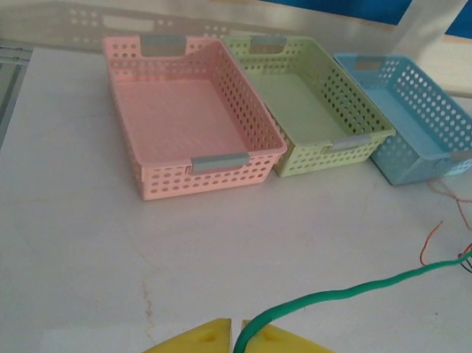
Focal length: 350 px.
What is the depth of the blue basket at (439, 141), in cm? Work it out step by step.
True size ≈ 32.2 cm
Edge pixels: (336, 55), (455, 173)
Size in pixels = √((455 − 336)² + (173 − 55)²) = 168 px
Depth = focal length × true size / size in pixels = 350 × 32.2 / 168 = 67.1 cm
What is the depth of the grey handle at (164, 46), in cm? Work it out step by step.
True size ≈ 7.8 cm
Edge pixels: (141, 46), (186, 46)
Size in pixels = 186 − 141 = 45 px
Depth = focal length × true size / size in pixels = 350 × 7.8 / 45 = 60.7 cm
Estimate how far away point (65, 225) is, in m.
0.433
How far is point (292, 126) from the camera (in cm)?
64.7
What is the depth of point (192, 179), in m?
0.466
